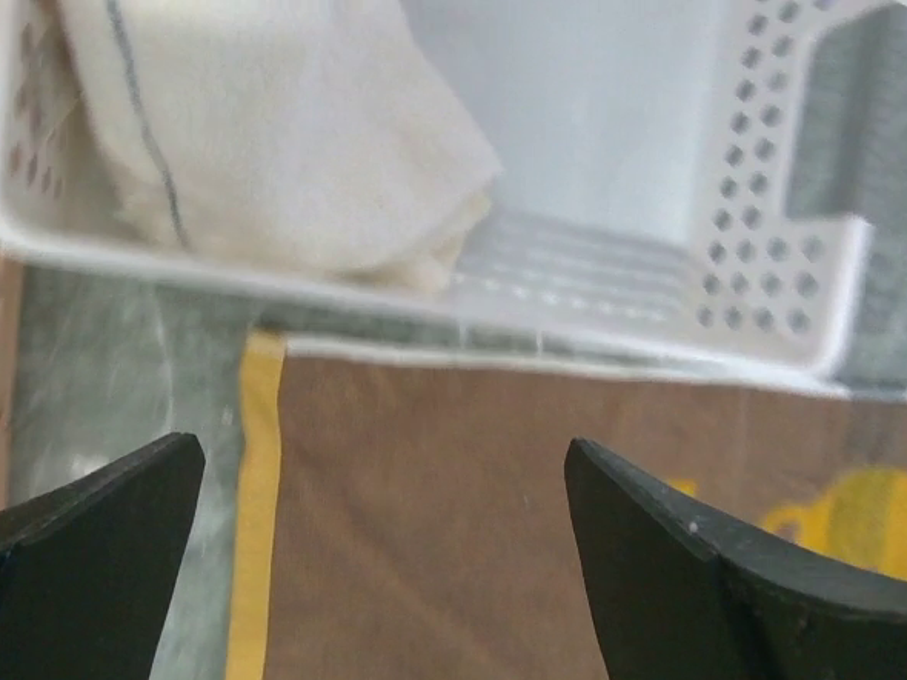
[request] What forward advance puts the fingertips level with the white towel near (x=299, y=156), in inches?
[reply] 3.7 inches ahead.
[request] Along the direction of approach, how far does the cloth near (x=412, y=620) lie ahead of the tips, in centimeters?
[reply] Roughly 2.0 centimeters ahead of the tips.
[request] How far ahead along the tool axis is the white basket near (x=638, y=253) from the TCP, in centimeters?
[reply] Approximately 16.0 centimeters.
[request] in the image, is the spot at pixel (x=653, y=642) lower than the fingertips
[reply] Yes.
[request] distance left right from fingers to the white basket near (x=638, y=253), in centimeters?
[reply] Something like 11.2 centimeters right.
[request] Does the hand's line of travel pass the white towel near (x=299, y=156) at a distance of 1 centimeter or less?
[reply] No.
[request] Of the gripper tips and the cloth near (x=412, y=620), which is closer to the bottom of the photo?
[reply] The cloth near (x=412, y=620) is nearer the bottom of the photo than the gripper tips.
